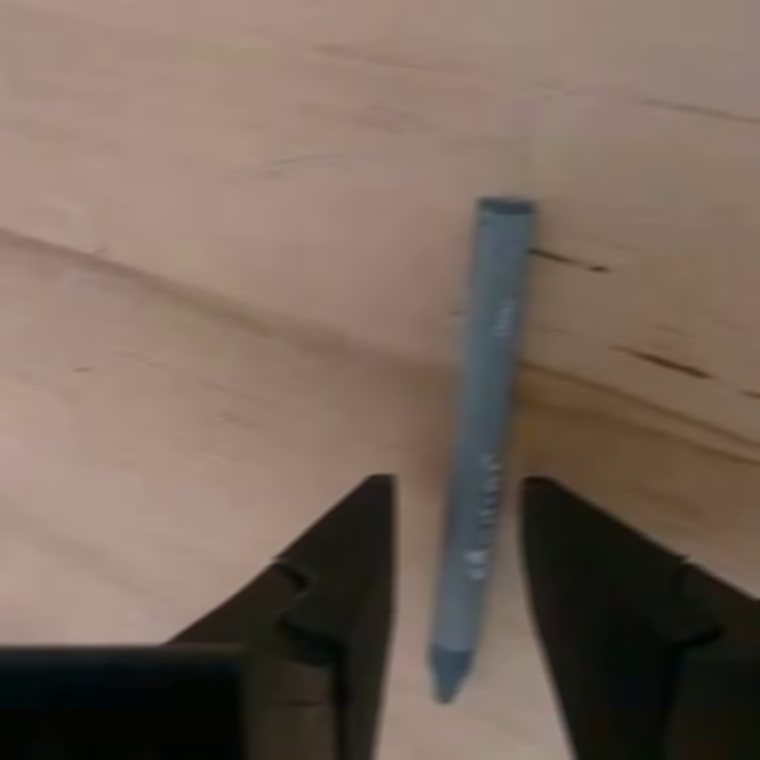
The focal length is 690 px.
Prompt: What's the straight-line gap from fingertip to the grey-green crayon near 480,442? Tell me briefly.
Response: It measures 0.011 m.

